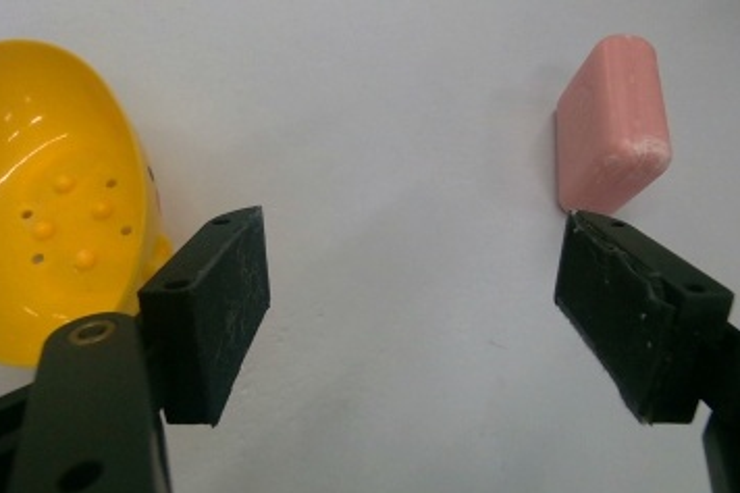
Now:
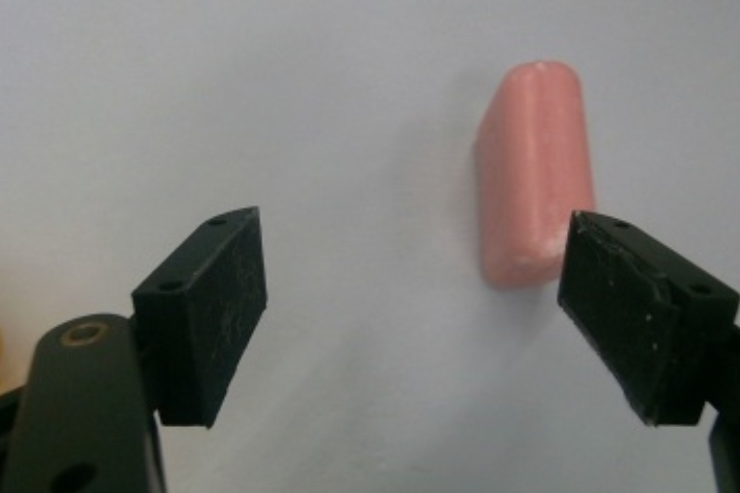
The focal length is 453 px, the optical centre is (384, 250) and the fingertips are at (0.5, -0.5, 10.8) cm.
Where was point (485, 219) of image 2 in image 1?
[564, 157]
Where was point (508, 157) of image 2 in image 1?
[598, 93]
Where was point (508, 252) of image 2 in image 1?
[593, 161]
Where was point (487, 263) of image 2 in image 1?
[563, 191]
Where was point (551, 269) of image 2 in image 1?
[635, 168]
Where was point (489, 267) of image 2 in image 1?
[565, 193]
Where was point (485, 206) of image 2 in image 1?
[564, 148]
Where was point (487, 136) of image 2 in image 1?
[571, 93]
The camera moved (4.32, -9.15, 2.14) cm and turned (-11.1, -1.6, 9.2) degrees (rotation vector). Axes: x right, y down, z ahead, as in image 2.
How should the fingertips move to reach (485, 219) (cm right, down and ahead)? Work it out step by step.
In image 1: (564, 157)
Lens distortion: small
Corrected for the turn = (564, 157) rotated by (11.1, 1.6, -9.2) degrees = (566, 27)
Disparity in y = 27 - 219 = -192 px
Pixels from centre = 27 - 250 = -223 px
Depth = (focal length · move down - pixels from centre · move ahead) / disparity = (453 · (-9.15) - (-223) · 2.14) / (-192) = (-4144.95 - (-477.22)) / (-192) = -3667.73 / (-192) = 19.1 cm
Right of the camera = (x - centre x) · depth / focal length = (485 - 384) · 19.1 / 453 = 4.3 cm
Down from the camera = (y - centre y) · depth / focal length = (219 - 250) · 19.1 / 453 = -1.3 cm
From the fingertips = (right, down, depth) - fingertips = (4.3, -1.3, 19.1) - (0.5, -0.5, 10.8) = (3.8, -0.8, 8.3) cm
Would closing now pinch that exact spot? no
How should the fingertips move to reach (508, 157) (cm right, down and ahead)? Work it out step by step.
In image 1: (598, 93)
Lens distortion: small
Corrected for the turn = (598, 93) rotated by (11.1, 1.6, -9.2) degrees = (598, -55)
Disparity in y = -55 - 157 = -212 px
Pixels from centre = -55 - 250 = -305 px
Depth = (focal length · move down - pixels from centre · move ahead) / disparity = (453 · (-9.15) - (-305) · 2.14) / (-212) = (-4144.95 - (-652.7)) / (-212) = -3492.25 / (-212) = 16.5 cm
Right of the camera = (x - centre x) · depth / focal length = (508 - 384) · 16.5 / 453 = 4.5 cm
Down from the camera = (y - centre y) · depth / focal length = (157 - 250) · 16.5 / 453 = -3.4 cm
From the fingertips = (right, down, depth) - fingertips = (4.5, -3.4, 16.5) - (0.5, -0.5, 10.8) = (4.0, -2.9, 5.7) cm
Would closing now pinch that exact spot? no
